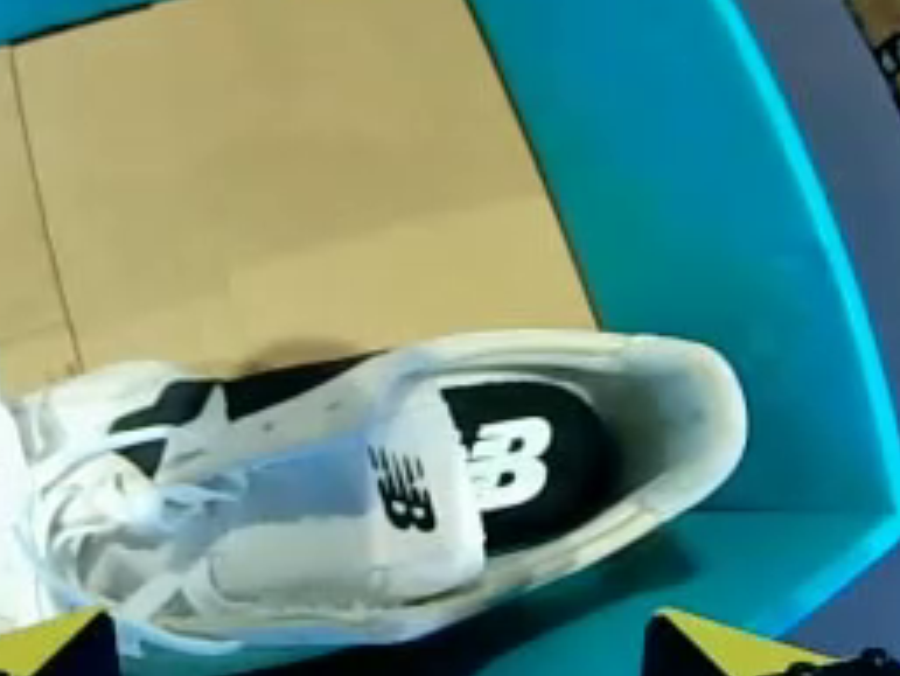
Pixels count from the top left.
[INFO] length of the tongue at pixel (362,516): 6.6 centimeters
